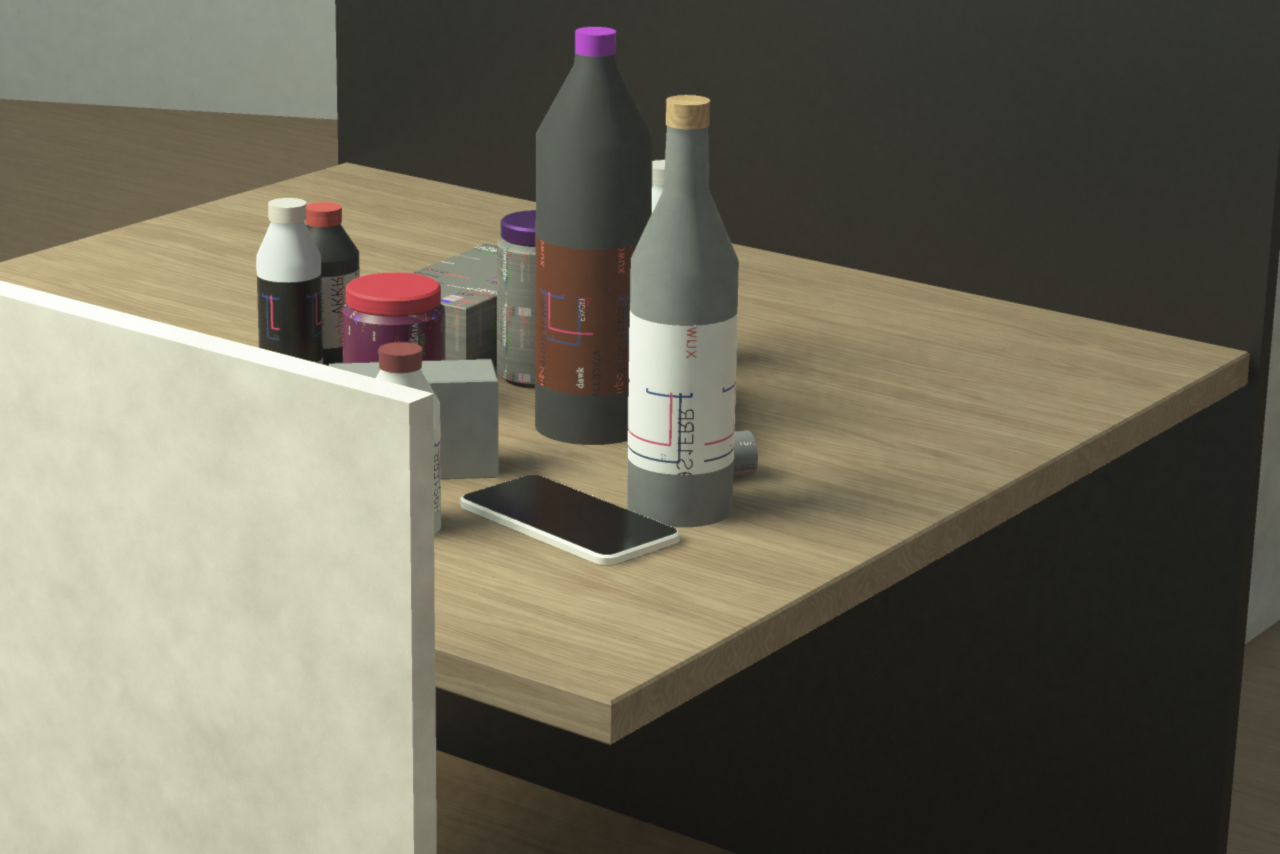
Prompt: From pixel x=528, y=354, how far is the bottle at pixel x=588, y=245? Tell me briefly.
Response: 0.19 m

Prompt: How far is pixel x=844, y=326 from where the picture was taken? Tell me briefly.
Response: It's roughly 2.60 m from the lens.

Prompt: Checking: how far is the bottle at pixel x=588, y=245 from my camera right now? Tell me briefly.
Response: 2.26 m, roughly.

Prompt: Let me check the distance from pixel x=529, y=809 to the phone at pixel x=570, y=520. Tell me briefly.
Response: About 1.05 m, straight-line.

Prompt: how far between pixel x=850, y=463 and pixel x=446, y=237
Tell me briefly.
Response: 0.70 m or so.

